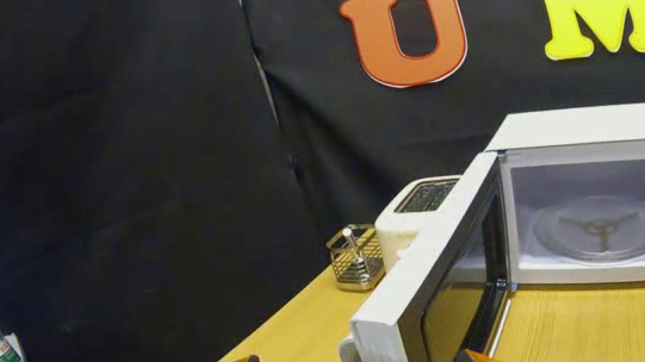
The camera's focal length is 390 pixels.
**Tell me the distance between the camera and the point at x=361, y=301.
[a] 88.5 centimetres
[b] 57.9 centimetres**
[b] 57.9 centimetres

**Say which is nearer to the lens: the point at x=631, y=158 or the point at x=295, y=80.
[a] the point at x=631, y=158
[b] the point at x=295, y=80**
[a] the point at x=631, y=158

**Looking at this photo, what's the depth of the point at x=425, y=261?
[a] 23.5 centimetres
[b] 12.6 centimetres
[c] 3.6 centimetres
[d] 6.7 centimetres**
[a] 23.5 centimetres

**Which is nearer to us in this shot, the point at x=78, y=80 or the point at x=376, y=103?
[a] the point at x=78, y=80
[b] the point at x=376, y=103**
[a] the point at x=78, y=80

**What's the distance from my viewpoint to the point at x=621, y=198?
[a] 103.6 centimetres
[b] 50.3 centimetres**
[b] 50.3 centimetres

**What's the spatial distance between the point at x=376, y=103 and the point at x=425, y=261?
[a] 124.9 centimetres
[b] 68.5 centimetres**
[b] 68.5 centimetres

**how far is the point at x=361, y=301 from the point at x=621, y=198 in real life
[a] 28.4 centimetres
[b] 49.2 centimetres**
[b] 49.2 centimetres

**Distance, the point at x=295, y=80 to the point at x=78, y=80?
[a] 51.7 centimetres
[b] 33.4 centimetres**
[a] 51.7 centimetres

